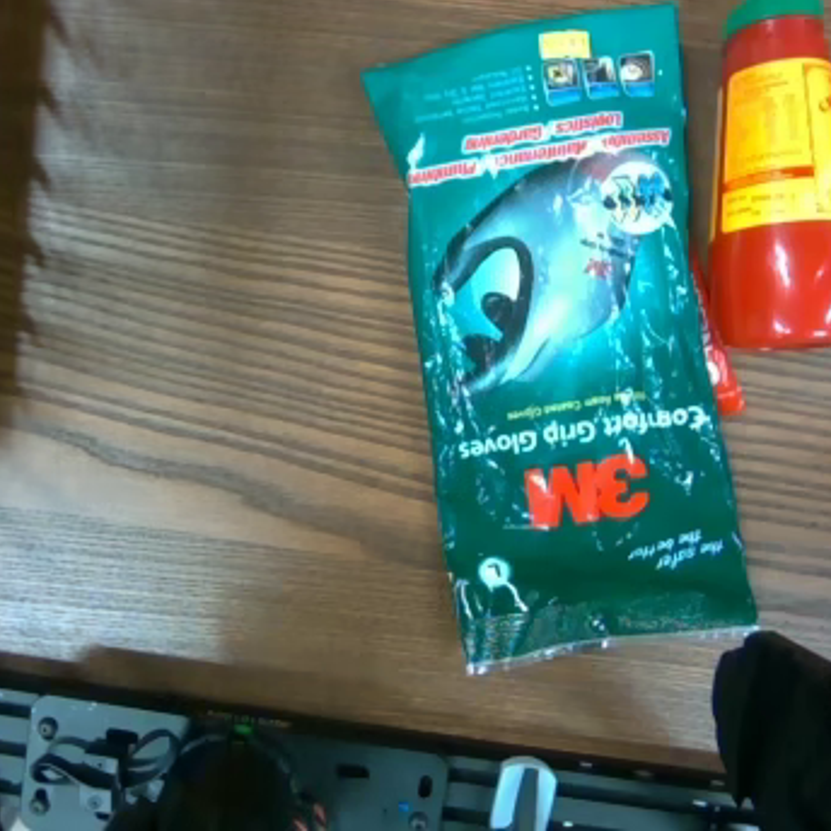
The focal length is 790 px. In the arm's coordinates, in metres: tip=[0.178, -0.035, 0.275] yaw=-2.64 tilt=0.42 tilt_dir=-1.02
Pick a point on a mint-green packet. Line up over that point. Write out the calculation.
Mint-green packet: at (530, 117)
Going straight down, the gripper lands at: (371, 442)
Error right in the image ≈ 0.067 m
Error up in the image ≈ 0.146 m
Image right, in the arm's axes = (cos(yaw), sin(yaw)) = (cos(-2.64), sin(-2.64)) = (-0.877, -0.481)
Image up, in the arm's axes = (-sin(yaw), cos(yaw)) = (0.481, -0.877)
Move = error right × image right + error up × image up = 0.067 × (-0.877, -0.481) + 0.146 × (0.481, -0.877) = (0.011, -0.160) m
New position = tip + move = (0.178, -0.035) + (0.011, -0.160) = (0.189, -0.195) m
Length of the move = √(0.011² + (-0.160)²) = 0.160 m
Lined up already (within 0.02 m)? 0.160 ≥ 0.02, so no
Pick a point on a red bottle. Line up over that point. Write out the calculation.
Red bottle: at (786, 242)
Going straight down, the gripper lands at: (371, 442)
Error right in the image ≈ 0.171 m
Error up in the image ≈ 0.091 m
Image right, in the arm's axes = (cos(yaw), sin(yaw)) = (cos(-2.64), sin(-2.64)) = (-0.877, -0.481)
Image up, in the arm's axes = (-sin(yaw), cos(yaw)) = (0.481, -0.877)
Move = error right × image right + error up × image up = 0.171 × (-0.877, -0.481) + 0.091 × (0.481, -0.877) = (-0.106, -0.162) m
New position = tip + move = (0.178, -0.035) + (-0.106, -0.162) = (0.072, -0.197) m
Length of the move = √((-0.106)² + (-0.162)²) = 0.194 m
Lined up already (within 0.02 m)? 0.194 ≥ 0.02, so no
